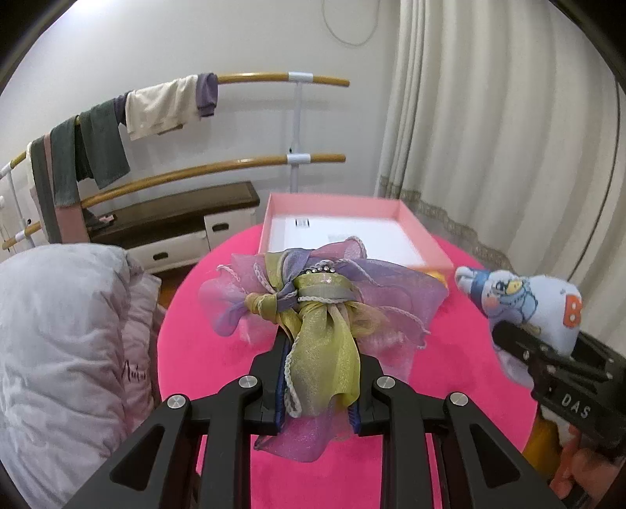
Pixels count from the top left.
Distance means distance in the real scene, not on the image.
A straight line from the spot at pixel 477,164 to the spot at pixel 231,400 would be 143.6 centimetres long.
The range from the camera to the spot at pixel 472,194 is 113.8 centimetres.
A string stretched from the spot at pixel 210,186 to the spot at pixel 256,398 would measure 180.8 centimetres.
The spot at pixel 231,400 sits 6.8 centimetres from the camera.
